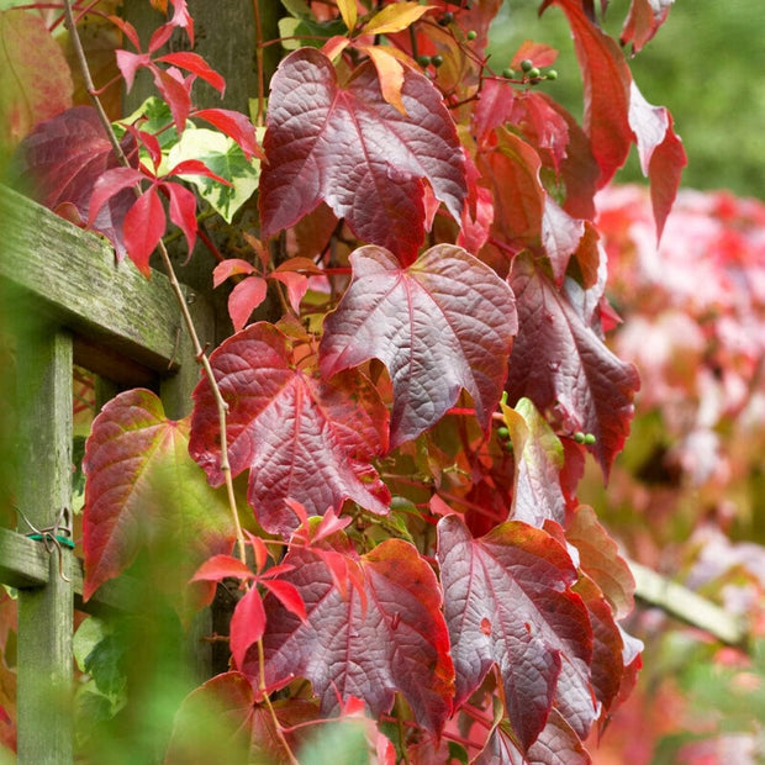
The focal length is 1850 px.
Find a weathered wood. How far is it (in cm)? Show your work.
Pixel: (43, 513)
Opposite edges: (43, 328), (47, 761)
Size in pixels = sqrt((47 - 43)^2 + (761 - 328)^2) = 433 px
Real size ≈ 27.3 cm
Distance from the camera = focal length * real size / size in pixels = 1850 * 27.3 / 433 = 116.6 cm
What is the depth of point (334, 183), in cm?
128.4
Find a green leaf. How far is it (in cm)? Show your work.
Pixel: (221, 167)
Opposite edges: (184, 131), (246, 200)
Size in pixels = sqrt((246 - 184)^2 + (200 - 131)^2) = 93 px
Real size ≈ 6.7 cm
Distance from the camera = focal length * real size / size in pixels = 1850 * 6.7 / 93 = 133.3 cm
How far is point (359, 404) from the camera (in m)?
1.285
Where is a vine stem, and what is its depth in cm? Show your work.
Pixel: (272, 706)
Opposite edges: (258, 638), (293, 764)
Size in pixels = sqrt((293 - 258)^2 + (764 - 638)^2) = 131 px
Real size ≈ 8.1 cm
Distance from the camera = focal length * real size / size in pixels = 1850 * 8.1 / 131 = 114.4 cm
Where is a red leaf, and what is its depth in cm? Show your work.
Pixel: (517, 622)
Opposite edges: (455, 516), (581, 736)
Size in pixels = sqrt((581 - 455)^2 + (736 - 516)^2) = 254 px
Real size ≈ 17.7 cm
Distance from the camera = focal length * real size / size in pixels = 1850 * 17.7 / 254 = 128.9 cm
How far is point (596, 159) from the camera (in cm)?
161.2
